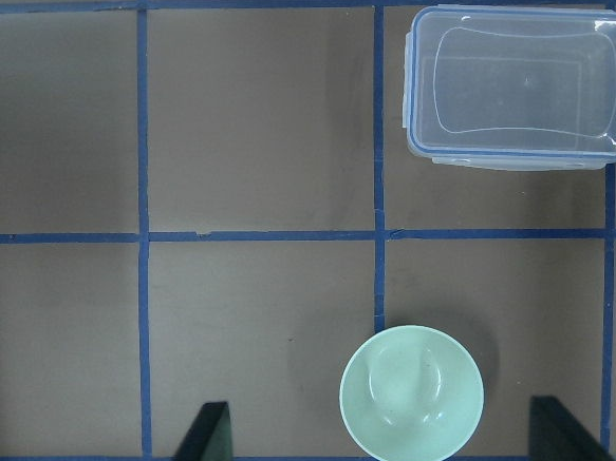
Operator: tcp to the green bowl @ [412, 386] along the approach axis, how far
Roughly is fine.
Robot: 33 cm
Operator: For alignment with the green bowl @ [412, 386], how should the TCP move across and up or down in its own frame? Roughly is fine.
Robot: right 6 cm and down 14 cm
